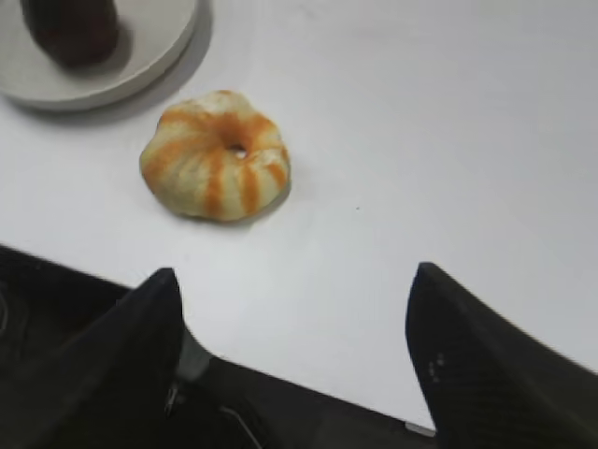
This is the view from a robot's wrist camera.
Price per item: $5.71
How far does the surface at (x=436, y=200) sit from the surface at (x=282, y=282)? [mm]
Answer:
roughly 130 mm
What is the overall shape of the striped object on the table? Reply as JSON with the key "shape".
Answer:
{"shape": "round"}
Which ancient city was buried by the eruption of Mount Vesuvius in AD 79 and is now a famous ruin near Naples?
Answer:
The city was Pompeii.
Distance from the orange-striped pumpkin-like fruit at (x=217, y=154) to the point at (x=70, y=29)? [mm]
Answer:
roughly 160 mm
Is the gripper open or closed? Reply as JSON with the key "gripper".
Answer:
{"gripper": "open"}
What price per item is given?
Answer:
$5.71
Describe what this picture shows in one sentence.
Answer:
A gripper with two dark fingers is over a pale tabletop that holds a cream and orange striped object and, in the top left corner, a light dish with something dark in it.
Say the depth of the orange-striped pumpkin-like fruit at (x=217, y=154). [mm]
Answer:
roughly 320 mm
